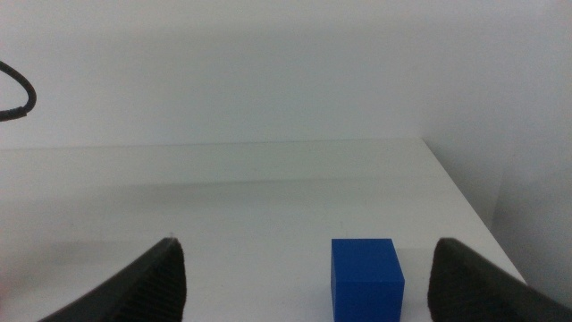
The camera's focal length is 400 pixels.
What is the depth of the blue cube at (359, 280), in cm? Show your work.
Physical size ~ 5.2 cm
Edges: (332, 280), (404, 280)
Size in the image = 404 - 332 = 72 px
Distance = focal length * physical size / size in the image = 400 * 5.2 / 72 = 28.9 cm
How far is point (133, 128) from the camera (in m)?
0.641
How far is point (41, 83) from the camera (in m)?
0.609
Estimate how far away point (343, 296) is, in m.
0.300
